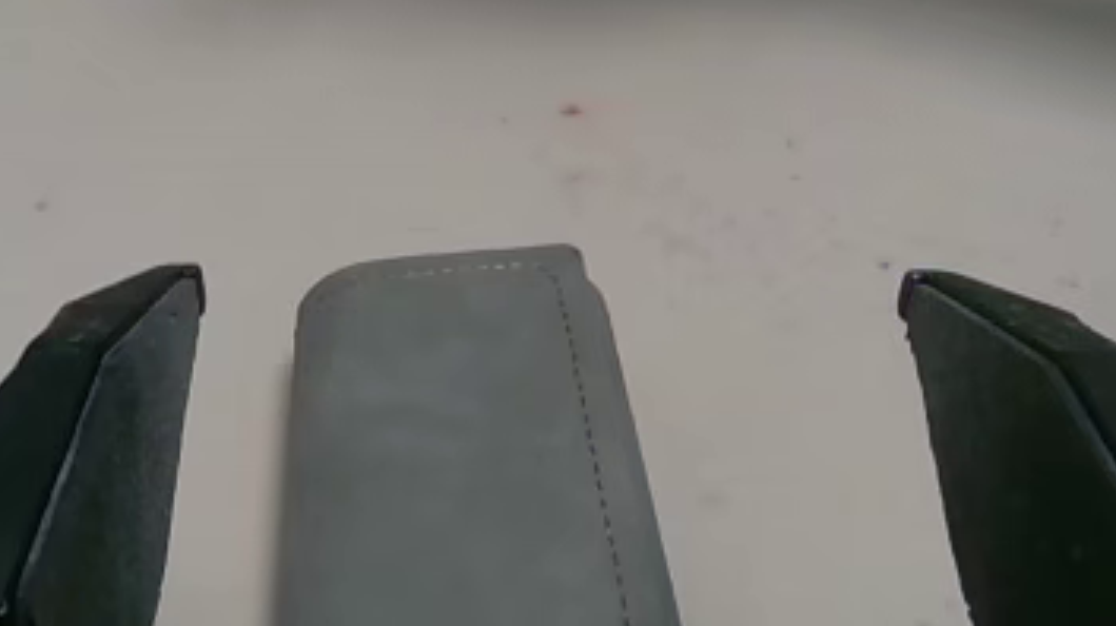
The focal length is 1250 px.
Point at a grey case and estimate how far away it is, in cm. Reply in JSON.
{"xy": [478, 618], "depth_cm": 17.2}
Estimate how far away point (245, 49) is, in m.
0.36
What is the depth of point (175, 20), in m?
0.37
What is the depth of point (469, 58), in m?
0.35
